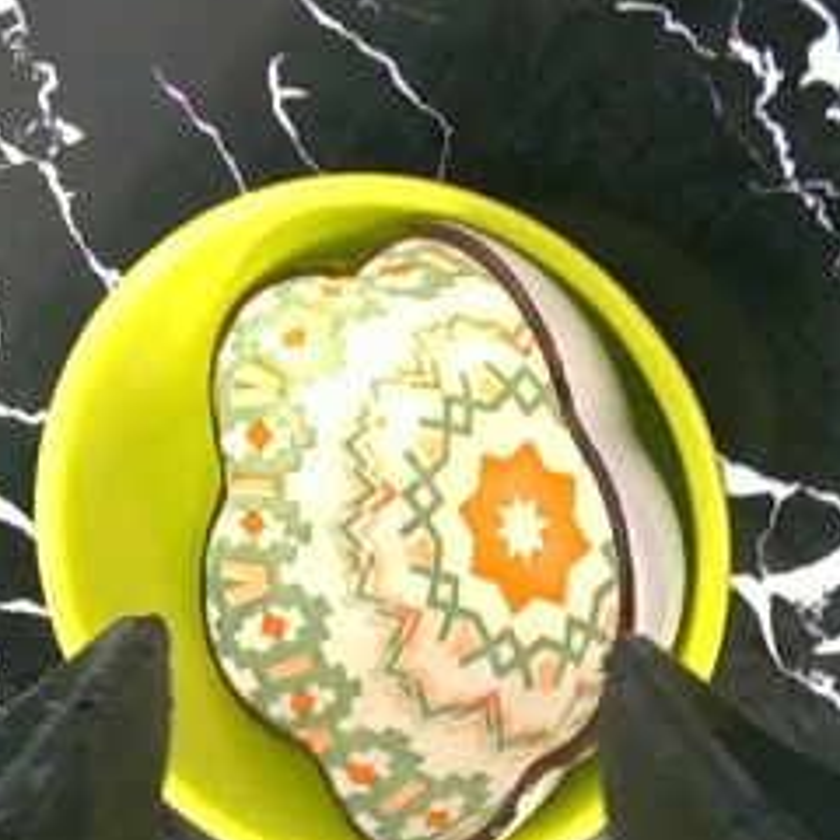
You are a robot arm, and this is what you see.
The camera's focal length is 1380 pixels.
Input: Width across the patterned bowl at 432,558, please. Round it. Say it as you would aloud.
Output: Eight centimetres.
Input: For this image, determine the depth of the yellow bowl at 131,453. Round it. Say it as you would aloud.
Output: Twenty-three centimetres.
